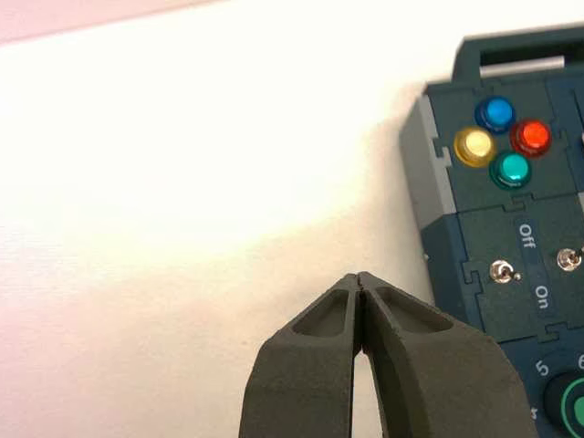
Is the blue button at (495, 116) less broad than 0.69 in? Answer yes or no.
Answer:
no
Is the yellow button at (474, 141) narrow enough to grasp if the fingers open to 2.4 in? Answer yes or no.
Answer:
yes
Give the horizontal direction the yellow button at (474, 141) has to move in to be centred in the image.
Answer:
left
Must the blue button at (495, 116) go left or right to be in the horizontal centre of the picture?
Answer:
left
